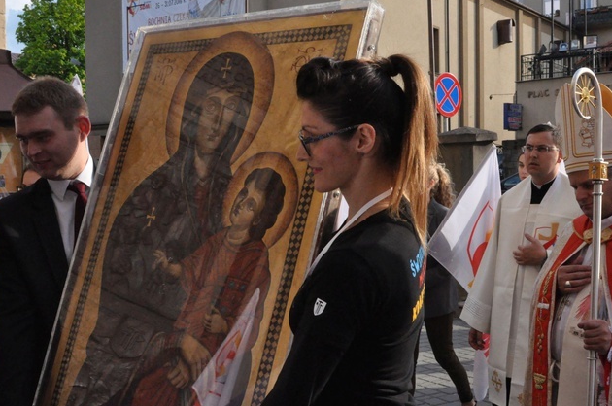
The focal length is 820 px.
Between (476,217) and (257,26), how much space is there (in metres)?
3.27

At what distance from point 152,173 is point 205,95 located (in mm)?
327

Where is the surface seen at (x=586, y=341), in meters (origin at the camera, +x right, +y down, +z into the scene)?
(1.06, 0.52, 3.07)

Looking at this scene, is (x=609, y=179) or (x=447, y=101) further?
(x=447, y=101)

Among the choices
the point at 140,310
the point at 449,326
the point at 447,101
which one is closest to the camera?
the point at 140,310

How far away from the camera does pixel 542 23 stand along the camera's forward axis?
38.5m

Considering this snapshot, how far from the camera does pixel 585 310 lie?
3347mm

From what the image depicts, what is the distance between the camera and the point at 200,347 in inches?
94.3

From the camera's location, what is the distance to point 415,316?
1893 millimetres

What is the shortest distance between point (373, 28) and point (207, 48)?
0.69 m

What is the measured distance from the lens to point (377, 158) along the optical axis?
192 cm

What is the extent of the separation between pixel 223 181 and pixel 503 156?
27.5 metres

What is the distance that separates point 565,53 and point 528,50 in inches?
360

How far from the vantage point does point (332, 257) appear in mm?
1749

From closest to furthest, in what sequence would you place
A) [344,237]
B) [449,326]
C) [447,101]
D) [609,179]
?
[344,237] < [609,179] < [449,326] < [447,101]

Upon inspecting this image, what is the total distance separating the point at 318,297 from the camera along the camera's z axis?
1.73 metres

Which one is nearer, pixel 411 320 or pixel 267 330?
pixel 411 320

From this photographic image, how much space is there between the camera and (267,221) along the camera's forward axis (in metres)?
2.38

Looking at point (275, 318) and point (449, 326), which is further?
point (449, 326)

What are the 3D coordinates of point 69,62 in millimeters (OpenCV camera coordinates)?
(-13494, -8009, 46869)

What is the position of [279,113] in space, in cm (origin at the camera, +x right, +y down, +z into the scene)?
(-8, -27, 246)

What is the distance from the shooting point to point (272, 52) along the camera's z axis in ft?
8.22

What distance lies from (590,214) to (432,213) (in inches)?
110
